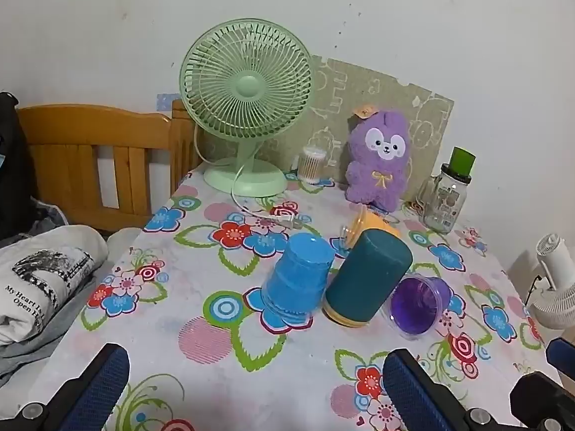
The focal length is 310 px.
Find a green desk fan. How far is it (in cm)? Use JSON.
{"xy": [246, 84], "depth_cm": 40.8}
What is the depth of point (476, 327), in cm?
36.2
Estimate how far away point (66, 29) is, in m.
0.520
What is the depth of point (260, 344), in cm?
31.3
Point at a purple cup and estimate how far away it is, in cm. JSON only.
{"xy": [418, 301], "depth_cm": 35.4}
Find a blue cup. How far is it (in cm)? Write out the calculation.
Pixel: (293, 289)
Edge pixels: (280, 314), (322, 239)
Span in the image = sqrt((322 - 280)**2 + (314 - 239)**2) = 86 px
Physical span ~ 9.8 cm
Distance = focal length * physical span / span in the image = 310 * 9.8 / 86 = 35.3 cm
